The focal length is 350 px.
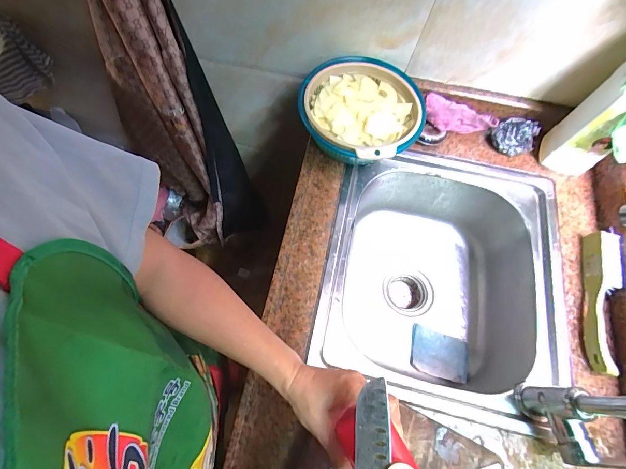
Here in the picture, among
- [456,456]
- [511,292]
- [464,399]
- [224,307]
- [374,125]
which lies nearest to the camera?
[224,307]

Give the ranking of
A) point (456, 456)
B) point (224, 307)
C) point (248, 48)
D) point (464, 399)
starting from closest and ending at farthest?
1. point (224, 307)
2. point (456, 456)
3. point (464, 399)
4. point (248, 48)

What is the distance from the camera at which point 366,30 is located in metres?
0.638

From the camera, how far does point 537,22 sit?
573 millimetres

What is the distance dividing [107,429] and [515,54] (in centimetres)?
76.8

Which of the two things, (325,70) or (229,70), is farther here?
(229,70)

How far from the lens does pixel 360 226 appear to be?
85.9cm

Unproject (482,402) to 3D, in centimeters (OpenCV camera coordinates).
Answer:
(24.8, 24.8, 56.7)

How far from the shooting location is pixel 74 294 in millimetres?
209

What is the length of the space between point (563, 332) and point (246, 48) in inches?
30.32

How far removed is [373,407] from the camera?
35.5cm

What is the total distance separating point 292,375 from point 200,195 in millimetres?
787

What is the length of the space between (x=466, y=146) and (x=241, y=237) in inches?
34.85

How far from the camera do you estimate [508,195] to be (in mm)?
722

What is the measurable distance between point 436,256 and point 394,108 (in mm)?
357

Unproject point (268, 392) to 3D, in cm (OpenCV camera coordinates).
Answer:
(-6.9, 23.4, 53.5)

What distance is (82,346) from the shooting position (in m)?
0.200

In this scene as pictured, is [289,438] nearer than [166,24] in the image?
Yes

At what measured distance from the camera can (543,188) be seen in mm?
714

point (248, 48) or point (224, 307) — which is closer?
point (224, 307)

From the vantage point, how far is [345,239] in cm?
65.2

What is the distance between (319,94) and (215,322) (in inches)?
18.48

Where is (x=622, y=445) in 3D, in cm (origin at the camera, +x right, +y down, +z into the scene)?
(43.1, 29.5, 55.9)
